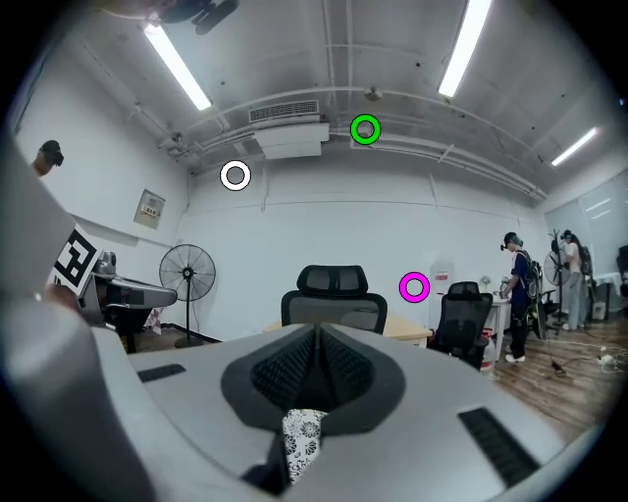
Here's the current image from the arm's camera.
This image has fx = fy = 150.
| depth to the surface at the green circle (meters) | 1.5 |
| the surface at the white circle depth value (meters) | 2.2 |
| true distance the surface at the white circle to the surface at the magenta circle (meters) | 3.1 |
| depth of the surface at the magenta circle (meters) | 1.5 |
